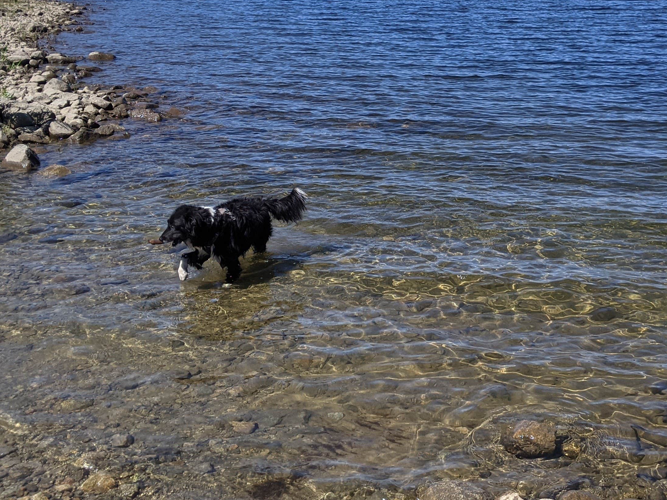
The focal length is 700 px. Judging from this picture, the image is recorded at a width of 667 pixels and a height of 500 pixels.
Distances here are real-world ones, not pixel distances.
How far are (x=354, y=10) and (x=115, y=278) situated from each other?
128 ft

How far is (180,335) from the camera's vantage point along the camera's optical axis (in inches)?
298

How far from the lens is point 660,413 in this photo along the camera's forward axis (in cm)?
578

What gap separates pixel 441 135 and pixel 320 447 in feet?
33.3

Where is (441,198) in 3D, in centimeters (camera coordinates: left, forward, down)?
(-174, 1111, -83)

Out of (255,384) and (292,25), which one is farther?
(292,25)

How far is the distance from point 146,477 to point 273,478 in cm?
89

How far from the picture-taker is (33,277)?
893 cm

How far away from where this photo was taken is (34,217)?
10947mm

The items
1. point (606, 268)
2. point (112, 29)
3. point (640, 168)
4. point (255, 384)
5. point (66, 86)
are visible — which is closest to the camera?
point (255, 384)

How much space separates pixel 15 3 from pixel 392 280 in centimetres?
4108

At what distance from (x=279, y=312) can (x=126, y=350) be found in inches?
62.7

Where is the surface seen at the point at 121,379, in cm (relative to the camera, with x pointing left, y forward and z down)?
(184, 677, 112)

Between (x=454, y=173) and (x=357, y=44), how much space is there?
18164 millimetres

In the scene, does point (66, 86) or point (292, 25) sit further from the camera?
point (292, 25)

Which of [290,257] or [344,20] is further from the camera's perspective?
[344,20]

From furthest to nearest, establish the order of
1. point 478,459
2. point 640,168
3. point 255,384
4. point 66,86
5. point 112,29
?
point 112,29 → point 66,86 → point 640,168 → point 255,384 → point 478,459

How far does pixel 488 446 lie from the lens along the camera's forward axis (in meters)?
5.60

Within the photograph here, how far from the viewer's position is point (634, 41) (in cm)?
2763

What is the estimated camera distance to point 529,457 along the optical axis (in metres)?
5.44

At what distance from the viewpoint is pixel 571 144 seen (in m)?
13.6

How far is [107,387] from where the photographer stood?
6.64 m

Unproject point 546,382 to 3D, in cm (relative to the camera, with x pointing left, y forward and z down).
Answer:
(-196, 637, 121)
